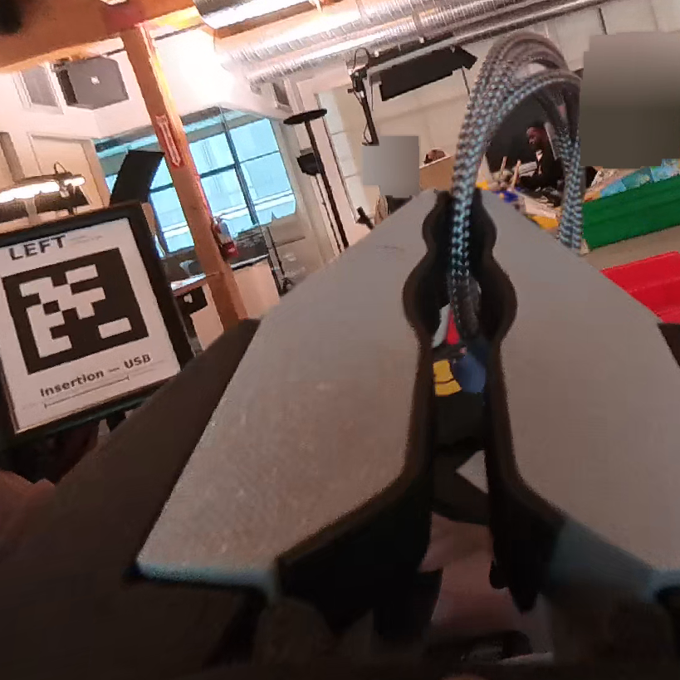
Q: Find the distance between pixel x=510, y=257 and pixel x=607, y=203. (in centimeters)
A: 133.2
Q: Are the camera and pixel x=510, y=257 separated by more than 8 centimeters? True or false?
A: true
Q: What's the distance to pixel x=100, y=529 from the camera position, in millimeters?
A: 76
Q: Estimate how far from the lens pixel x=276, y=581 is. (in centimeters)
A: 6.9
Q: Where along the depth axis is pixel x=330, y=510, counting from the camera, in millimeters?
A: 73
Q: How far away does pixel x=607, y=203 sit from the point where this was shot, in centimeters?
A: 129.2
